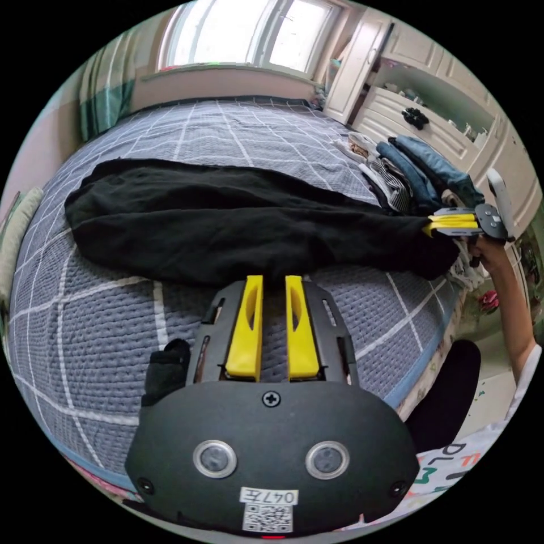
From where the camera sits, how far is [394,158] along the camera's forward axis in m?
0.326

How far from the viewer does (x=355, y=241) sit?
0.248 m

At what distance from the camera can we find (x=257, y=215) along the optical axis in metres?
0.217

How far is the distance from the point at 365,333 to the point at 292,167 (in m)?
0.436

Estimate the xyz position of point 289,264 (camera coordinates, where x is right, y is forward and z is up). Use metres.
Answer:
(0.018, 0.201, 0.014)

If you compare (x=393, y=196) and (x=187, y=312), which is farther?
(x=393, y=196)

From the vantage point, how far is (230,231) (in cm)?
19.6

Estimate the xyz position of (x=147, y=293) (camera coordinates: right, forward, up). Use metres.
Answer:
(-0.158, 0.159, -0.022)

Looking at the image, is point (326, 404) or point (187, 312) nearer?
point (326, 404)

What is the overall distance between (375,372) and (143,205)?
0.441 meters

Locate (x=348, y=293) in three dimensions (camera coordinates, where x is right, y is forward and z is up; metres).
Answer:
(0.114, 0.233, -0.027)

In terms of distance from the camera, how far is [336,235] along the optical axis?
242 millimetres

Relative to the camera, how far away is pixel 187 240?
0.583ft

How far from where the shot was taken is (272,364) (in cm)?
16.5

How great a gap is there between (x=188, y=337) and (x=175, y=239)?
0.119 metres

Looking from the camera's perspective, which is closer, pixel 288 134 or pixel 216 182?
pixel 216 182

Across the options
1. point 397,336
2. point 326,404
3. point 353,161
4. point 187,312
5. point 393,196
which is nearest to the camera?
point 326,404

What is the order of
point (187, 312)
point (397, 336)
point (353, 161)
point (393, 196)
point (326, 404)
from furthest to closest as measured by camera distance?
1. point (353, 161)
2. point (393, 196)
3. point (397, 336)
4. point (187, 312)
5. point (326, 404)

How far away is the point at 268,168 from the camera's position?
1.157 ft

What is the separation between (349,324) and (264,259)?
0.495ft

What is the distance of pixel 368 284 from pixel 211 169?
37.4 centimetres

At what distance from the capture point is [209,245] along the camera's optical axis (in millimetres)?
185

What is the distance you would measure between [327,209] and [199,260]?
0.235 metres
